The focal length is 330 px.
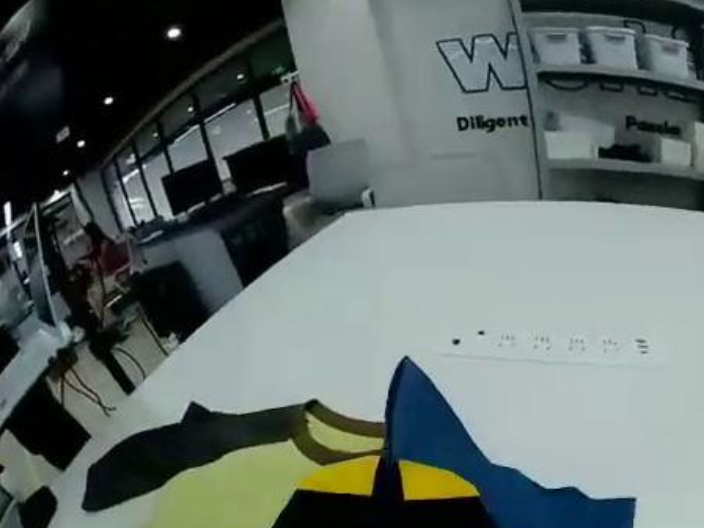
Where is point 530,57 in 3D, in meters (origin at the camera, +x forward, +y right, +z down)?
(1.321, 0.890, -1.140)

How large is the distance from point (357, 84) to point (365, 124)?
326mm

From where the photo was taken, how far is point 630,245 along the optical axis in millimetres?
452

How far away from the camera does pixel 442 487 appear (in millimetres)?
77

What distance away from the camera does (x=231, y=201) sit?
96.50 inches

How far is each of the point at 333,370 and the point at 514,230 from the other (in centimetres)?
48.0

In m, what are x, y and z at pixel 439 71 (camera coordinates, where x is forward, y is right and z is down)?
(2.120, 0.603, -1.463)

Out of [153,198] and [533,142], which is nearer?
[533,142]

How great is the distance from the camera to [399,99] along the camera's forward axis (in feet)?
7.38

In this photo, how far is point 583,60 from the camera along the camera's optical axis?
1.31 meters

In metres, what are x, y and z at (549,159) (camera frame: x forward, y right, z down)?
(1.520, 1.049, -0.609)

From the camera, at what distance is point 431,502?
7.0 centimetres

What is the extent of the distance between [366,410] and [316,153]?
2200mm

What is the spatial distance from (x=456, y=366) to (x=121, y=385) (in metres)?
0.77

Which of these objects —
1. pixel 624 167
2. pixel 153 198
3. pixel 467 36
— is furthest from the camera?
pixel 153 198

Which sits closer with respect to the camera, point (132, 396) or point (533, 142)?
point (132, 396)

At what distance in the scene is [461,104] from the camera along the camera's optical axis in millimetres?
2168

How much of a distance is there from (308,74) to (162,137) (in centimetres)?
310.3

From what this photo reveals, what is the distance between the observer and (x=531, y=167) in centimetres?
212.1

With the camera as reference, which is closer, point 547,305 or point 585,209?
point 547,305

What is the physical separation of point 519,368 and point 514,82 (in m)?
2.37

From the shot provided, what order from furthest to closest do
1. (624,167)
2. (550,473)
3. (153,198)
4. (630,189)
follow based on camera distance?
(153,198), (630,189), (624,167), (550,473)

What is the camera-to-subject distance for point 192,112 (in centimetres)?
373.4
